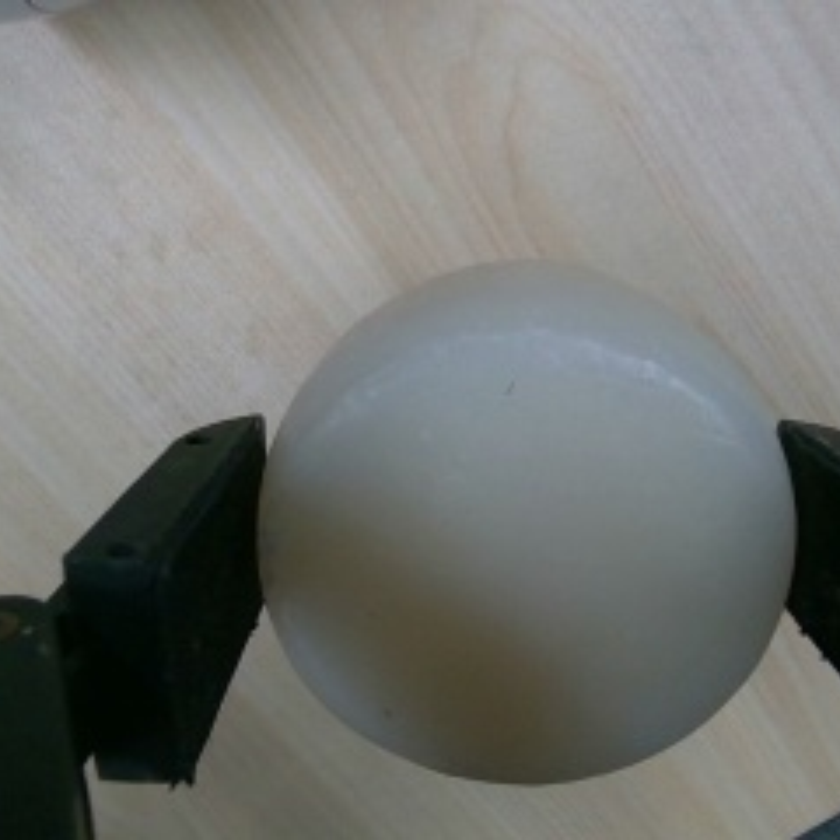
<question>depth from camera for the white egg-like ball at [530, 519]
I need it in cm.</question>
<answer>Roughly 7.6 centimeters from the viewpoint.</answer>
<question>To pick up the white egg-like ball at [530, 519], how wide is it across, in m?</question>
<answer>Roughly 0.056 meters.</answer>
